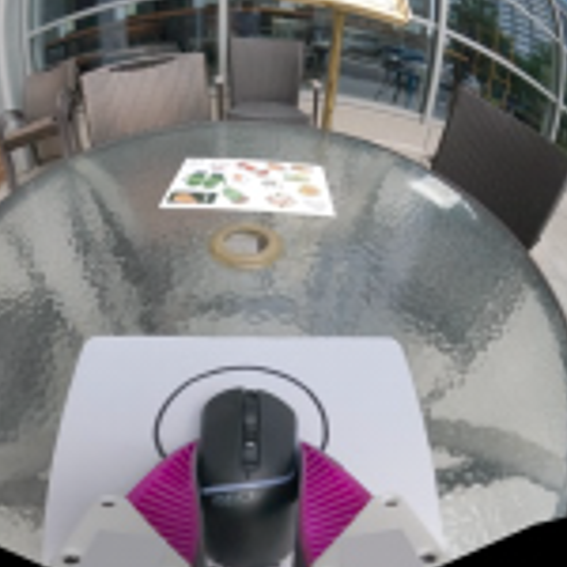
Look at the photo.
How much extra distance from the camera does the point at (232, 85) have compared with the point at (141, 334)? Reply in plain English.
About 183.0 centimetres further away.

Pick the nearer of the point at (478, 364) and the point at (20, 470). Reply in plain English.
Closer: the point at (20, 470)

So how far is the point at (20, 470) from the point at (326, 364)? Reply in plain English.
About 25.3 centimetres.

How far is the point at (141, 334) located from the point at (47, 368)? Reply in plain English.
Approximately 9.0 centimetres.

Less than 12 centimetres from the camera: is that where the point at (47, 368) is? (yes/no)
No

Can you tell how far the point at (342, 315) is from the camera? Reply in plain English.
About 28.9 centimetres from the camera.

